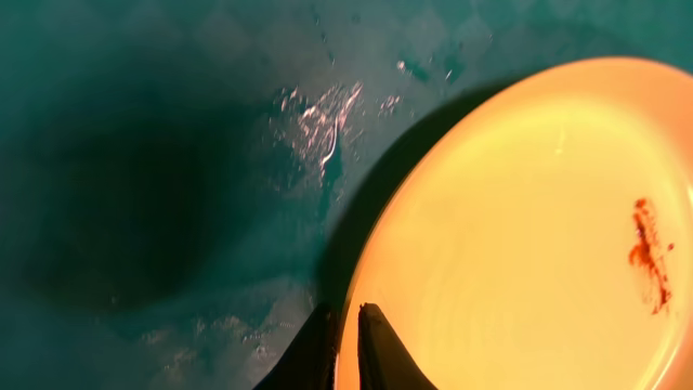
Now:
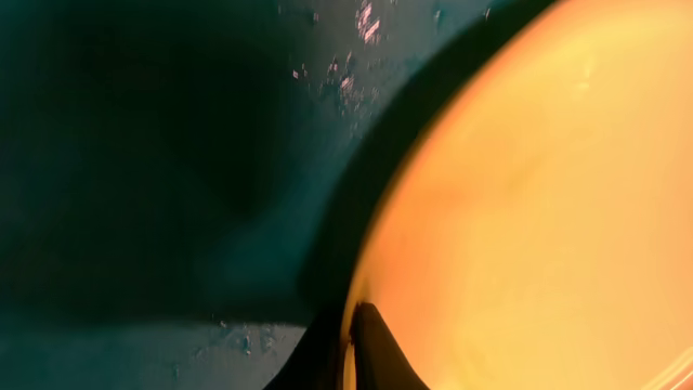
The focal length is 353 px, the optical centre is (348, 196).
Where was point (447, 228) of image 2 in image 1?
[500, 250]
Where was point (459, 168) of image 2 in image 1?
[507, 206]
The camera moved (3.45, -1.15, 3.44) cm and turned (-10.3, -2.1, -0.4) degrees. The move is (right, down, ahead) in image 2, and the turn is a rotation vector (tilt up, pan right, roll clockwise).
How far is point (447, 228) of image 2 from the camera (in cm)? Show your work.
In image 1: (500, 250)
Lens distortion: small
With the camera's turn undone = (500, 250) rotated by (10.3, 2.1, 0.4) degrees = (514, 188)
Shift in x = 514 - 447 = 67 px
Pixels from centre = 514 - 348 = 166 px
Depth = (focal length × move right - pixels from centre × move ahead) / shift = (353 × 3.45 - 166 × 3.44) / 67 = (1217.85 - 571.04) / 67 = 646.81 / 67 = 9.7 cm
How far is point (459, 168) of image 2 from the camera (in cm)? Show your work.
In image 1: (507, 206)
Lens distortion: small
With the camera's turn undone = (507, 206) rotated by (10.3, 2.1, 0.4) degrees = (525, 143)
Shift in x = 525 - 459 = 66 px
Pixels from centre = 525 - 348 = 177 px
Depth = (focal length × move right - pixels from centre × move ahead) / shift = (353 × 3.45 - 177 × 3.44) / 66 = (1217.85 - 608.88) / 66 = 608.97 / 66 = 9.2 cm
